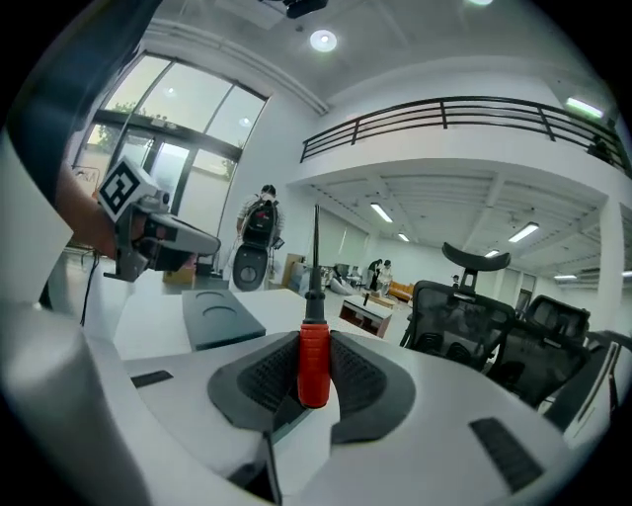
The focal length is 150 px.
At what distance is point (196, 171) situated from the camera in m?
2.164

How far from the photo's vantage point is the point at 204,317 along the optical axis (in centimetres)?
28.5

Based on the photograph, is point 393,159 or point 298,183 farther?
point 298,183

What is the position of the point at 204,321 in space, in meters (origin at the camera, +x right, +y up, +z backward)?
(-0.250, -0.144, -0.272)

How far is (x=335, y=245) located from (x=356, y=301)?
3296mm

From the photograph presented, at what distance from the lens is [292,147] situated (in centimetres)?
306.4

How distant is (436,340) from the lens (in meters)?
0.595

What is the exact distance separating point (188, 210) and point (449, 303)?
3728 mm

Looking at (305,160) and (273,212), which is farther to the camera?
(305,160)

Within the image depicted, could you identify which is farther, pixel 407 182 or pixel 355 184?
pixel 355 184

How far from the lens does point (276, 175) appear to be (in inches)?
119.62

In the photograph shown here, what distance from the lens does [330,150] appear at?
8.692 feet

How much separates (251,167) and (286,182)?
87.6 centimetres

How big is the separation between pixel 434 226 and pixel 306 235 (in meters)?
3.751

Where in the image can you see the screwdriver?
[313,361]

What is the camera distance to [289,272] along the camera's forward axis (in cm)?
395.6

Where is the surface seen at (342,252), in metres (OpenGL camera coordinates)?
(0.924, 0.177, -5.342)

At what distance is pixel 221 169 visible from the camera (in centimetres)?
245.7
